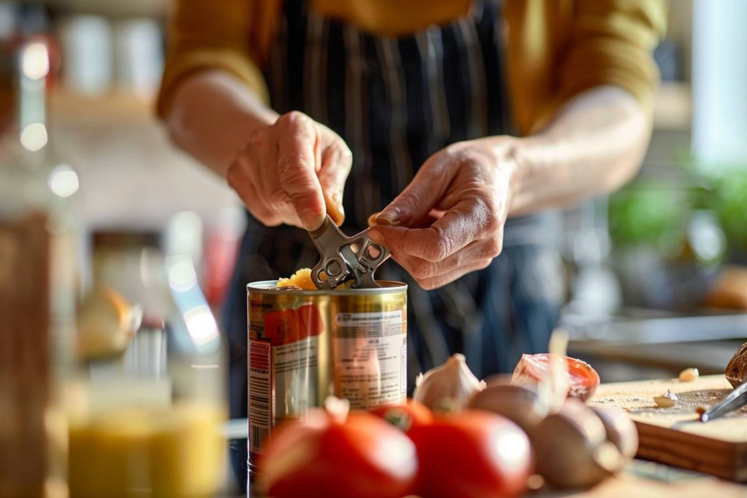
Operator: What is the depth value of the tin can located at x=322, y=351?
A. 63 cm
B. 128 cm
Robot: A. 63 cm
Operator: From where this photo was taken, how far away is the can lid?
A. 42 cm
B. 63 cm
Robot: B. 63 cm
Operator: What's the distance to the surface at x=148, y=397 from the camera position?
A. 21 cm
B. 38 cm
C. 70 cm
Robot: C. 70 cm
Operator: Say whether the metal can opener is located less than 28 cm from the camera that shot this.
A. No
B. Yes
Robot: A. No
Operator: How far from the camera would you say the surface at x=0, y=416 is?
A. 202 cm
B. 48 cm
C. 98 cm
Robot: C. 98 cm
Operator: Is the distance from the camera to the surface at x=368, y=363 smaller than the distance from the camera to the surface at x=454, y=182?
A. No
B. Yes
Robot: B. Yes
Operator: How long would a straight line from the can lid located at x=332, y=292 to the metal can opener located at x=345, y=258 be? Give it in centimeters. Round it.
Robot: 5 cm
